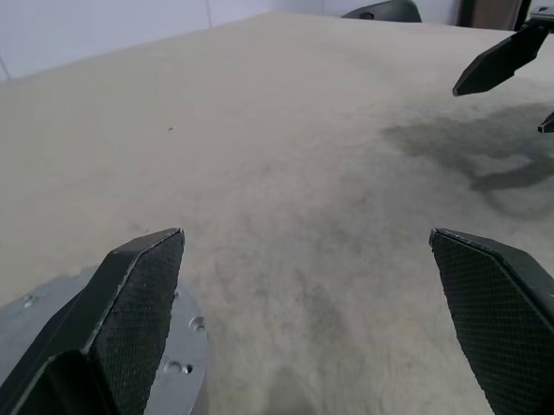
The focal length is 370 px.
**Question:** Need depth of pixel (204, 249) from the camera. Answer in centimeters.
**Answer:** 22.3cm.

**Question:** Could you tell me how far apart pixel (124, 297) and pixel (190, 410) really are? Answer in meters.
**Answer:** 0.076m.

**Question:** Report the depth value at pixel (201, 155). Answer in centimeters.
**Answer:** 32.1cm.

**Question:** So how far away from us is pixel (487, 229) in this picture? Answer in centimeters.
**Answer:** 21.7cm.

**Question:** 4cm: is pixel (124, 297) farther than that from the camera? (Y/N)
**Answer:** Y.

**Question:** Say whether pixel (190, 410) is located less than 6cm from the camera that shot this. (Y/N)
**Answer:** N.

